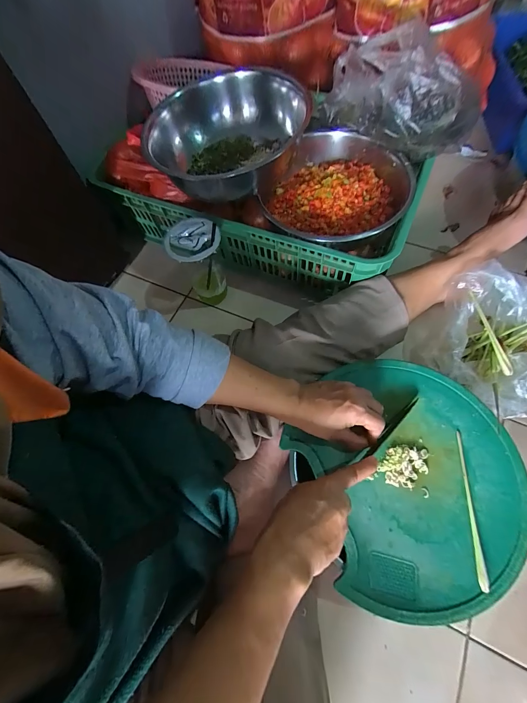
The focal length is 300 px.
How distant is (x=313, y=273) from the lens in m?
0.52

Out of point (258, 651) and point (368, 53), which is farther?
point (368, 53)

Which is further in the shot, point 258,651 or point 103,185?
point 103,185

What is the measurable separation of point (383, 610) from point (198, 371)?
32.4cm

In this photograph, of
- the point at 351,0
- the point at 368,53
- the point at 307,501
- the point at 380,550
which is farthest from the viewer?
the point at 351,0

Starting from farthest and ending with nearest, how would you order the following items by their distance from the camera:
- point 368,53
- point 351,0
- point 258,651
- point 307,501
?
point 351,0 > point 368,53 > point 307,501 > point 258,651

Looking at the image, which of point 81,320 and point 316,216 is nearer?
point 81,320

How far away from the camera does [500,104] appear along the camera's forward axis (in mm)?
619

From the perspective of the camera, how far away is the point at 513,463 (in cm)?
36.5

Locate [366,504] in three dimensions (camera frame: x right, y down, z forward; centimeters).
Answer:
(12.7, 18.9, 36.7)

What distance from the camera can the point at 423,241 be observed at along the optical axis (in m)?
0.59

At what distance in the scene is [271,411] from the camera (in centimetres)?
35.5

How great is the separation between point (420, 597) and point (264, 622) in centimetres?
20.6

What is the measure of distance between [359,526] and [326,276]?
377 mm

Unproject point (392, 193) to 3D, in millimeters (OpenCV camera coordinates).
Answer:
(223, -273, 511)

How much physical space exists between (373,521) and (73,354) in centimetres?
37.2

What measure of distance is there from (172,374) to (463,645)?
484 mm

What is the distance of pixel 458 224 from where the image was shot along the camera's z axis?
1.975 feet

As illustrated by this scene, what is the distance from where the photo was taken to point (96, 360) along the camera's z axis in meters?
0.26

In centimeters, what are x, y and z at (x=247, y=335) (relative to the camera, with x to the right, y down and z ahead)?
(-2.3, -2.3, 41.9)

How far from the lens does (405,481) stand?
1.225 ft

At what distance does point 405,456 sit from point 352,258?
0.935ft

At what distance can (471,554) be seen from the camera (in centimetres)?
33.3
